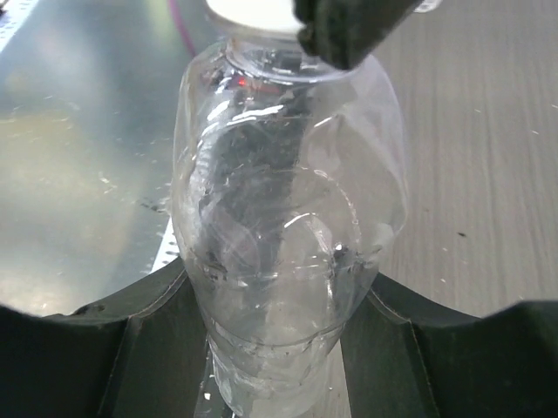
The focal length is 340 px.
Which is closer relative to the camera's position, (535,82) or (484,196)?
(484,196)

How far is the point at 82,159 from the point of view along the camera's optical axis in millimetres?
416

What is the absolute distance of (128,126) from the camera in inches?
17.17

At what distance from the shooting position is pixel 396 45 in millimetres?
490

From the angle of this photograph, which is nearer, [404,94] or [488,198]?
[488,198]

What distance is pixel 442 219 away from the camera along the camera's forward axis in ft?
1.238

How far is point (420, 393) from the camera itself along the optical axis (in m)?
0.061

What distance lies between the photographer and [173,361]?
0.090 m

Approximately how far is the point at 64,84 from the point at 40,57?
0.249 ft

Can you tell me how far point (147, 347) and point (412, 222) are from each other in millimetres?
352

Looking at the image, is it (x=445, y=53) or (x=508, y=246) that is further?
(x=445, y=53)

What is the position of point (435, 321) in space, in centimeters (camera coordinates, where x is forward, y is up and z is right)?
(6.7, -2.2, 3.1)

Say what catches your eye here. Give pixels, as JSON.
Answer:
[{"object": "clear ribbed plastic bottle", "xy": [288, 200]}]

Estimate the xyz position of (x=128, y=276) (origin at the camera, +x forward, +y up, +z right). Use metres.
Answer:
(0.355, -0.071, -0.159)

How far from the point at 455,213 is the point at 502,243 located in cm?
5.6

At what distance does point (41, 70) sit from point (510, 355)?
61.4 centimetres

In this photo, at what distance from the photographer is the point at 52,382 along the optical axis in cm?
4.8

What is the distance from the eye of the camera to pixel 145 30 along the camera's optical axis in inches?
20.19
